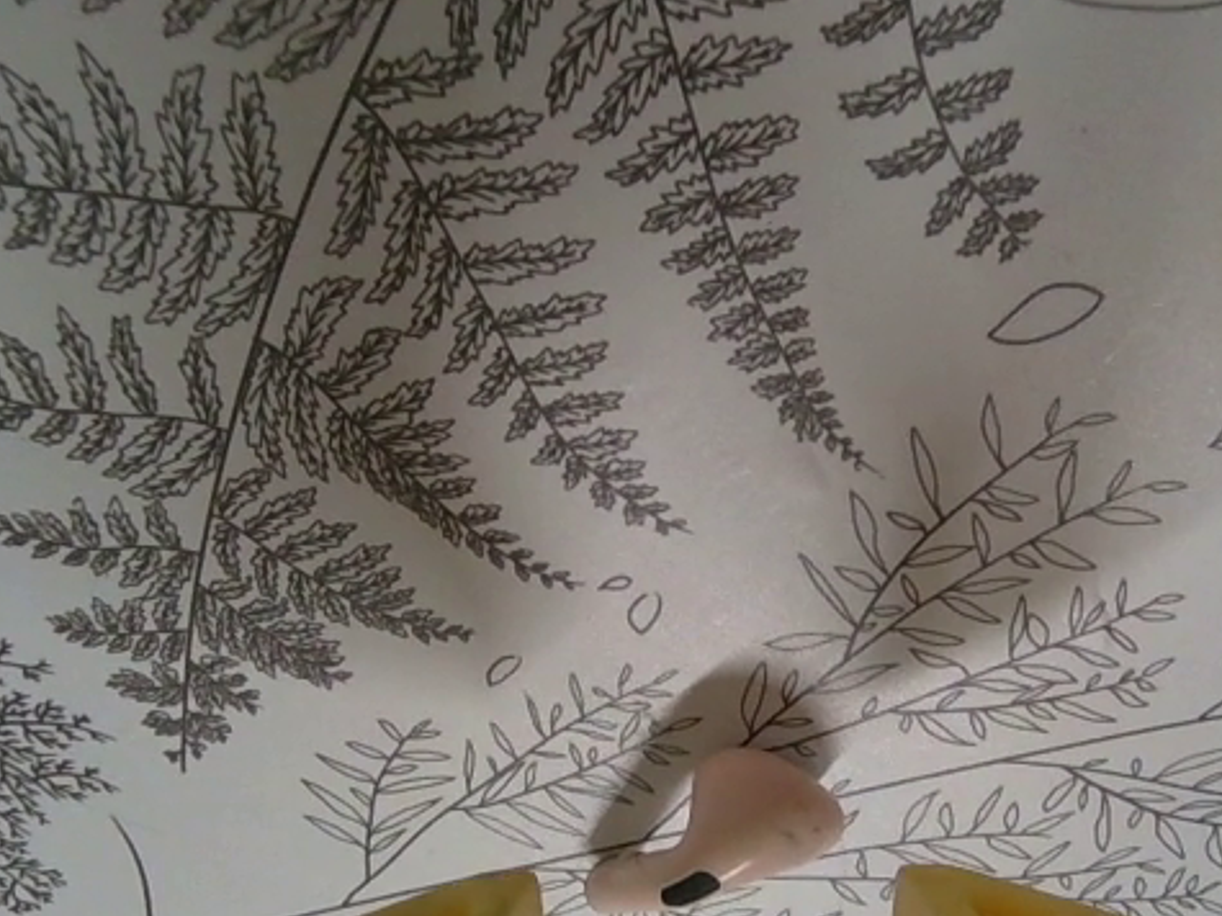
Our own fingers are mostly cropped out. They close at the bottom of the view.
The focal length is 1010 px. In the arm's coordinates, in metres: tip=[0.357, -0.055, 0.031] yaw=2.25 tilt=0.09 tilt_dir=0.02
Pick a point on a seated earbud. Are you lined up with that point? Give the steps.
Seated earbud: at (760, 819)
Going straight down, the gripper lands at: (722, 841)
Gap right in the picture: about 0.004 m
Gap up in the picture: about 0.000 m
Picture right, in the arm's axes = (cos(yaw), sin(yaw)) = (cos(2.25), sin(2.25)) = (-0.628, 0.778)
Picture up, in the arm's axes = (-sin(yaw), cos(yaw)) = (-0.778, -0.628)
Move = gap right * picture right + gap up * picture up = 0.004 * (-0.628, 0.778) + 0.000 * (-0.778, -0.628) = (-0.003, 0.003) m
Target = tip + move = (0.357, -0.055) + (-0.003, 0.003) = (0.354, -0.052) m
Length of the move = sqrt((-0.003)^2 + 0.003^2) = 0.004 m
Lined up (within 0.02 m)? 0.004 < 0.02, so yes
